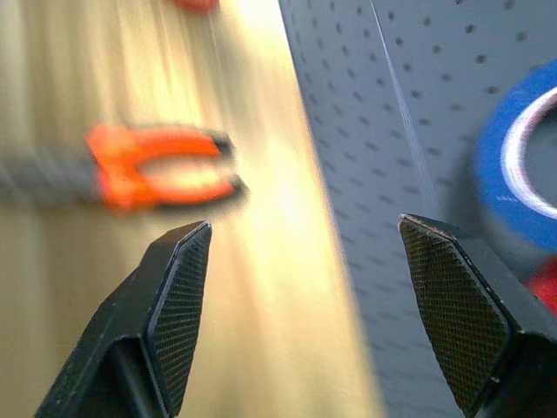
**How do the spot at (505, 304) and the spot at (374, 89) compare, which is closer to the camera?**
spot at (505, 304)

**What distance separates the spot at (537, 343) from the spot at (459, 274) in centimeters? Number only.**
1.8

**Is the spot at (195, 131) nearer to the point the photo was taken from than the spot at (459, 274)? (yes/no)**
No

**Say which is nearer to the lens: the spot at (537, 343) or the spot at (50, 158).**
spot at (537, 343)

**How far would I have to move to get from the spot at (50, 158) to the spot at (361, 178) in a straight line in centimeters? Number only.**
23.9

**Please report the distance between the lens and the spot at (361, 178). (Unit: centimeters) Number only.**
31.3

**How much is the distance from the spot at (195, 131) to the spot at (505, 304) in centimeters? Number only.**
24.0

